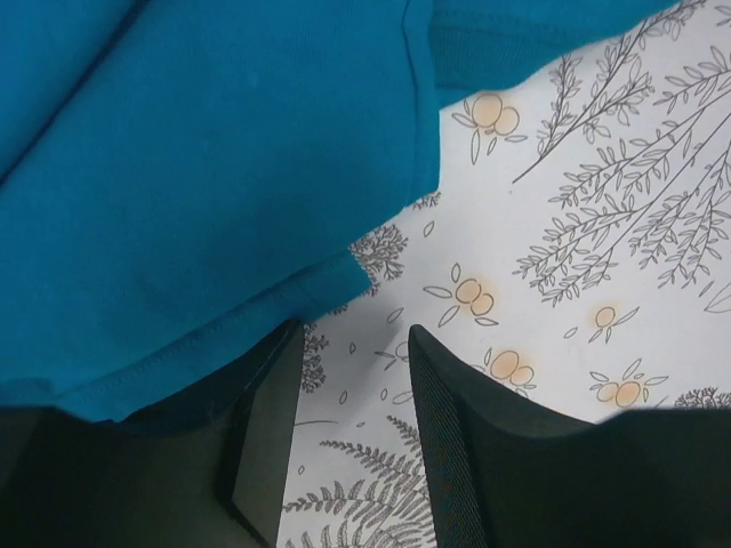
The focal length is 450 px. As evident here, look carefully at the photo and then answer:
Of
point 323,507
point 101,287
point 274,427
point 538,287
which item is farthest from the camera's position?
point 323,507

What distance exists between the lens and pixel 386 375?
6.61 inches

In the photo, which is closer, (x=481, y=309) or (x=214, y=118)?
(x=214, y=118)

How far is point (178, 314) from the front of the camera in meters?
0.131

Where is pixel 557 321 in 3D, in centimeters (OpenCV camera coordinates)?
(7.7, 1.7, 17.0)

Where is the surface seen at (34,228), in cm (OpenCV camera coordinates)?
(-8.5, -1.3, 11.7)

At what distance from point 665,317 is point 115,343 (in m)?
0.199

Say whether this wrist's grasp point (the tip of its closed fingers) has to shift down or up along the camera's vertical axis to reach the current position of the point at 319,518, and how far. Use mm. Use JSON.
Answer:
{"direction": "down", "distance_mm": 85}

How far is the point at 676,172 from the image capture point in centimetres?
15.5

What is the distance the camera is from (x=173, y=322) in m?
0.132

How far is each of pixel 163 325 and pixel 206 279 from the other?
0.066 feet

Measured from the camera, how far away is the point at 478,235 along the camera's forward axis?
0.502ft

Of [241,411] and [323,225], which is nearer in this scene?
[241,411]

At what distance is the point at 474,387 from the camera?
0.089 metres

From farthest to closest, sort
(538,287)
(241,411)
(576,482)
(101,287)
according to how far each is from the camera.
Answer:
1. (538,287)
2. (101,287)
3. (241,411)
4. (576,482)

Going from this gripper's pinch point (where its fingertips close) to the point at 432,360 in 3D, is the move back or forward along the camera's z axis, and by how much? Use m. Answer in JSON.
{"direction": "back", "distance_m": 0.044}

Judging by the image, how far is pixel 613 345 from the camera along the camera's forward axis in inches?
7.01

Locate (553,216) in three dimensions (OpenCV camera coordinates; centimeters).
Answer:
(6.8, -2.1, 15.4)

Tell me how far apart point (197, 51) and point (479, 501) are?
0.365 ft

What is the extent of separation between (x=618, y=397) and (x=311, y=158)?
164 millimetres

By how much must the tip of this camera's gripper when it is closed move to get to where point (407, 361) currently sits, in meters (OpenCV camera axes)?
(0.020, 0.013, 0.018)

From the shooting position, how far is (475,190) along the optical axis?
0.483 feet

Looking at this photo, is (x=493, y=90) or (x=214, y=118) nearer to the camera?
(x=214, y=118)

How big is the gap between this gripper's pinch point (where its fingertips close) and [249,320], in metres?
0.034

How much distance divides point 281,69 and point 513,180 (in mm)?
82

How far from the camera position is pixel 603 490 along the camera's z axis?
37 millimetres

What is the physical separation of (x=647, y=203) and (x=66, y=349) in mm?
195
